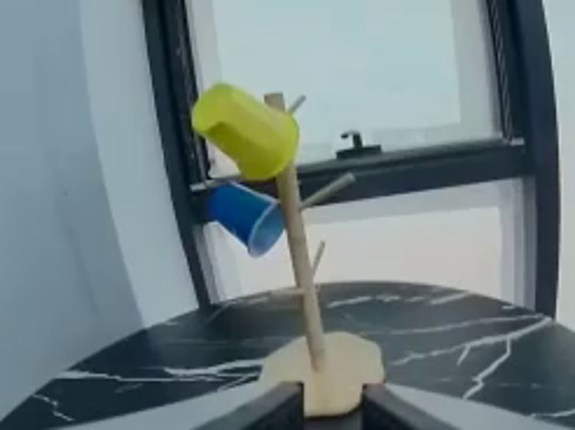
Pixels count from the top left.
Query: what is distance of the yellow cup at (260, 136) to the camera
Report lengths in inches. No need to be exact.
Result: ~11 inches
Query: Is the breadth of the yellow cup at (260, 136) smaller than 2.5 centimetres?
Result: Nope
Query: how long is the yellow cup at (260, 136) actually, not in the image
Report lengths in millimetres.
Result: ~92 millimetres
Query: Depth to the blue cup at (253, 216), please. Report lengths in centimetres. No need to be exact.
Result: ~37 centimetres
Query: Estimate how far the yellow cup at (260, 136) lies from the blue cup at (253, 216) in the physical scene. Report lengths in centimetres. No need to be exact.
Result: ~11 centimetres
